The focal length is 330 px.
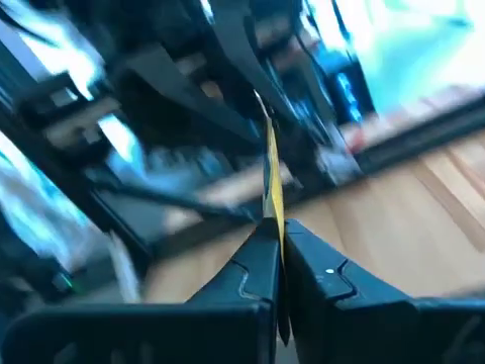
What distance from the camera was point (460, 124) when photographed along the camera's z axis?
525 mm

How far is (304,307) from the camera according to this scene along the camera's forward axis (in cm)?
7.8

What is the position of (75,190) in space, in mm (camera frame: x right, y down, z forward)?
(-280, 14, 560)

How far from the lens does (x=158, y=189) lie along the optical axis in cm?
60.2

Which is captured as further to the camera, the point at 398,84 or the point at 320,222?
the point at 398,84

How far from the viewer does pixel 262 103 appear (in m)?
0.172

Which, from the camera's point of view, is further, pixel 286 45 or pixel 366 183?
pixel 366 183

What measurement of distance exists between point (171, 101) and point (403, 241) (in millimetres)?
382

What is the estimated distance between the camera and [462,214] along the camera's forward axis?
0.416m

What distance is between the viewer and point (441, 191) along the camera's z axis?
18.08 inches

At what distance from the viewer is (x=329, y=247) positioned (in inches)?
3.23

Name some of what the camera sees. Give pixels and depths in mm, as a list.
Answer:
- yellow sachet (273, 202): 105 mm

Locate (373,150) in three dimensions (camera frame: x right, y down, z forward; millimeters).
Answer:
(236, -57, 586)

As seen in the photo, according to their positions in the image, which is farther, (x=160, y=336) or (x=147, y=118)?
(x=147, y=118)

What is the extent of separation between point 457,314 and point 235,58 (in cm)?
16.6

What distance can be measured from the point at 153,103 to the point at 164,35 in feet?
0.147

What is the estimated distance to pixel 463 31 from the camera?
8.688 ft

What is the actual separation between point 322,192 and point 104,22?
18.21 inches
